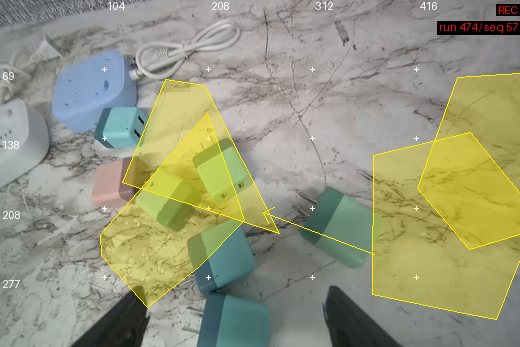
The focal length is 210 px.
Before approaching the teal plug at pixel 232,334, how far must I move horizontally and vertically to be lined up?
left: 2 mm; down: 60 mm
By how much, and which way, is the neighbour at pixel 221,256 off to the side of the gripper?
left: 11 mm
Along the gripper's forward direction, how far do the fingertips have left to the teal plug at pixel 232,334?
approx. 19 mm
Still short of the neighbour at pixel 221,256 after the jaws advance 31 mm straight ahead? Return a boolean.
true
